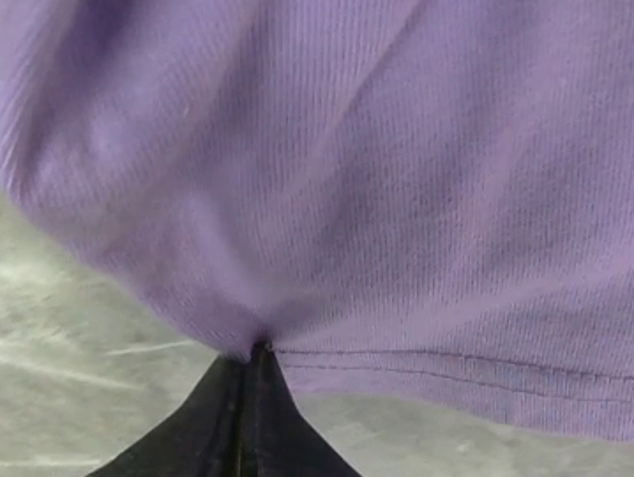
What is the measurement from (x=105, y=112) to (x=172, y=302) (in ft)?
0.141

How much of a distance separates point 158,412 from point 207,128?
0.282 ft

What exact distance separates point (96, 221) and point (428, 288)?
0.194 feet

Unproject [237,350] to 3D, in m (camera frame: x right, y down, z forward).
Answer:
(-0.016, 0.023, 0.140)

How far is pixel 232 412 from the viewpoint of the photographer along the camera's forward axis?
10.6cm

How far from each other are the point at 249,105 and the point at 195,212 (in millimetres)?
23

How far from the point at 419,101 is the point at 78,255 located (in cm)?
6.4

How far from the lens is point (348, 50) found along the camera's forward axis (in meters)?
0.099

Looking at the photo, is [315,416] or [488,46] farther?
[315,416]

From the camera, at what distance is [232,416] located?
10.4 cm

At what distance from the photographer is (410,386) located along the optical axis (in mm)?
151

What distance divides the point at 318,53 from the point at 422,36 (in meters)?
0.015

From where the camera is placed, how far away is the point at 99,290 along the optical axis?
13.4cm

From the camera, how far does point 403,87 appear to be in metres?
0.105

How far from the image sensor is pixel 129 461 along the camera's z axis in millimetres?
85

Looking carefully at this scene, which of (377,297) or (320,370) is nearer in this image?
(377,297)

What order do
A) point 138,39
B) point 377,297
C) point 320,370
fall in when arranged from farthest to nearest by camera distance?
1. point 320,370
2. point 377,297
3. point 138,39

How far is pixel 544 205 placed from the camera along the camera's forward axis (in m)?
0.116

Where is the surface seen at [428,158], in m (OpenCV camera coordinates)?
(0.017, -0.012, 0.111)

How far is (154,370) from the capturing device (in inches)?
6.03

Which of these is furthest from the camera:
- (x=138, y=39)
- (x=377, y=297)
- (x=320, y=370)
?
(x=320, y=370)

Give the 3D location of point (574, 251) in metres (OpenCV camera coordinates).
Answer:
(0.043, 0.002, 0.120)
